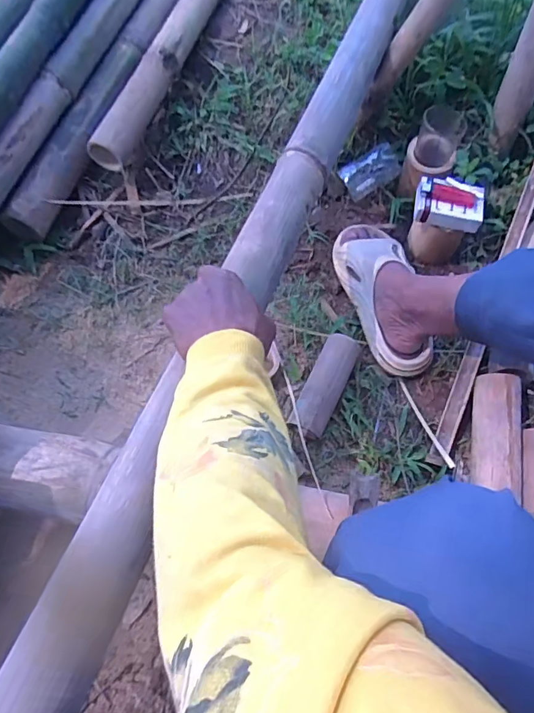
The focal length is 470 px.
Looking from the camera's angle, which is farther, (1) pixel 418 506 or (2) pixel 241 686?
(1) pixel 418 506

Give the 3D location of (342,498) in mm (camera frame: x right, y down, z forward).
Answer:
(93, 171, 545)

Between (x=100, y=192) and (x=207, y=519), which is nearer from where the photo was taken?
(x=207, y=519)

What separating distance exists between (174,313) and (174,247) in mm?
425

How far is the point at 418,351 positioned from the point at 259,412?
0.418 metres

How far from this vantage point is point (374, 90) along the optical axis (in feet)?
2.534

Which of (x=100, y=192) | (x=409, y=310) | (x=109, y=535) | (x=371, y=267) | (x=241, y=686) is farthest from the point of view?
(x=100, y=192)

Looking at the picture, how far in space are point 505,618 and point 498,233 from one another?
2.442 feet

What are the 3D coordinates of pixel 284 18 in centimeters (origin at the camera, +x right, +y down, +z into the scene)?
(4.3, -63.7, 93.9)

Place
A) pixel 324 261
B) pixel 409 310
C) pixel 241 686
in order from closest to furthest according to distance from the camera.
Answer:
pixel 241 686 → pixel 409 310 → pixel 324 261

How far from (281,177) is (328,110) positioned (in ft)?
0.444

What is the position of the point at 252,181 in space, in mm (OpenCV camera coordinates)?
(-16, -306, 866)

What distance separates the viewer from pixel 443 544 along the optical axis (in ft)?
0.584

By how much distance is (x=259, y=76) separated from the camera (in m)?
0.906

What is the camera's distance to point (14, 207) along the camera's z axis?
2.611 feet

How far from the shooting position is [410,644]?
5.37 inches

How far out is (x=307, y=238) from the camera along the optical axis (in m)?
0.796

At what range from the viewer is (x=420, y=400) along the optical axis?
2.216ft

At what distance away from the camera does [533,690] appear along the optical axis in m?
0.147

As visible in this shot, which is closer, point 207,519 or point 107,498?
point 207,519

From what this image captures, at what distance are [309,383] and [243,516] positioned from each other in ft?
1.454

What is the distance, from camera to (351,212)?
832mm

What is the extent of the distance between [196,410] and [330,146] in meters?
0.419
